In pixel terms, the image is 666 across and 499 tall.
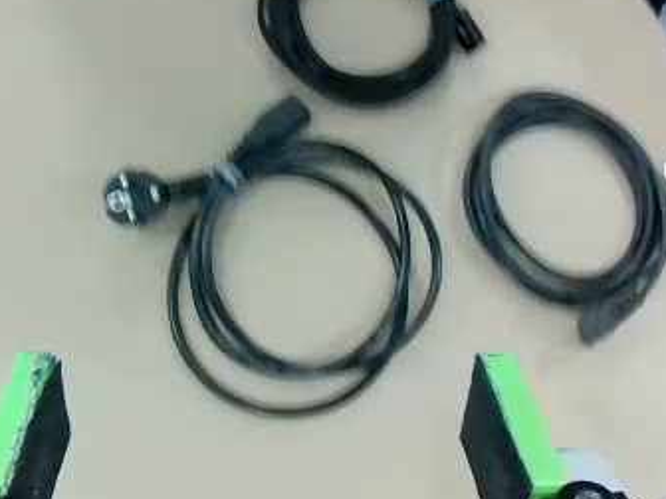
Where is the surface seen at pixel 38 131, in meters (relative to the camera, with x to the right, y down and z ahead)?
(-0.194, -0.079, 0.445)

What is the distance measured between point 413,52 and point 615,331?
0.235m

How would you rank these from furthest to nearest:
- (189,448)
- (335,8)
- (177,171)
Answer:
(335,8) → (177,171) → (189,448)

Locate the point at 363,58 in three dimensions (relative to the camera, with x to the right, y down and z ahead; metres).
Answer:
(0.023, -0.130, 0.478)

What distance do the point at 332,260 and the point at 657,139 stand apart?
0.262 meters

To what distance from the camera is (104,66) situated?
45.8cm

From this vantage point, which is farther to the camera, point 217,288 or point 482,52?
point 482,52

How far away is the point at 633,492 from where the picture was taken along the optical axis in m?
0.445

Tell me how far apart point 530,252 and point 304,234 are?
0.150m

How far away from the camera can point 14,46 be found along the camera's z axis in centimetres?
45.3

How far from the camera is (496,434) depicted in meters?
0.124

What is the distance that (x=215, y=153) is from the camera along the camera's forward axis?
0.455 metres

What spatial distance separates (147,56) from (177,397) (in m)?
0.227

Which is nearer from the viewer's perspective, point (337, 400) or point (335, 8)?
point (337, 400)

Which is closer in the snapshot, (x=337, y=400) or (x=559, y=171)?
(x=337, y=400)

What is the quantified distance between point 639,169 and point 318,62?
23.6 cm

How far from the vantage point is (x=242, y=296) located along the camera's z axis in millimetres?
440

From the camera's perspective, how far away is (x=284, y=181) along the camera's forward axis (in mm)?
456

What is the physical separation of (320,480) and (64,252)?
21.5 centimetres

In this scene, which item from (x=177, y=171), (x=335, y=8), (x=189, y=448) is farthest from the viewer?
(x=335, y=8)

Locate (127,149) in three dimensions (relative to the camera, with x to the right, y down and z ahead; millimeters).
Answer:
(-132, -65, 449)

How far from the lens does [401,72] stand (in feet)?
1.513

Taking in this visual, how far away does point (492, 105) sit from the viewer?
18.99 inches
